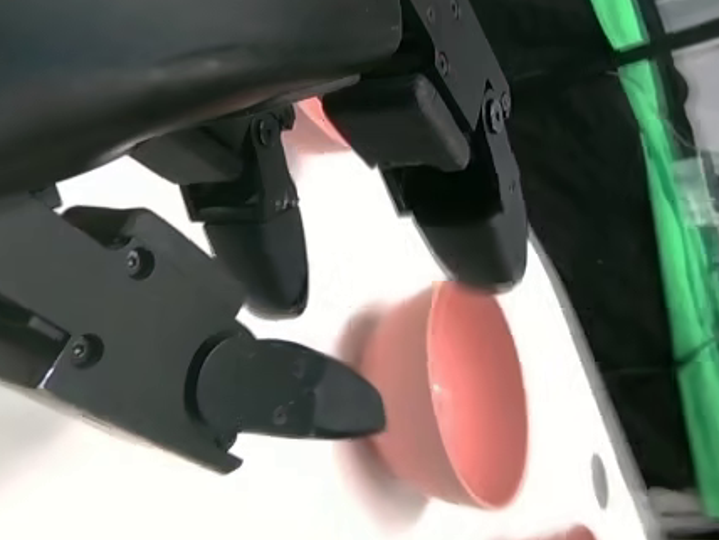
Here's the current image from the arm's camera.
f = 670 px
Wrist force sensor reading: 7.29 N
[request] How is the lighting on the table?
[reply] Very bright, almost washed out
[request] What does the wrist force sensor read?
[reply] The wrist force sensor reads 7.29 N.
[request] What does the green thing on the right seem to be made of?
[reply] Fabric
[request] Okay, how far behind the spot at column 293, row 365 does the spot at column 2, row 475 sit? Report lengths in mm.
[reply] 76 mm
[request] the spot at column 509, row 350 further than 300 mm from cam
Write 1 for yes and 0 for no.
[reply] 1
[request] Give me the range from the camera to the spot at column 551, row 217. Report lengths in mm.
[reply] 992 mm
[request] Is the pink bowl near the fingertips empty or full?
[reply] Empty
[request] What's the z-distance of the pink bowl at column 454, row 396 from the camera? Report lengths in mm.
[reply] 397 mm
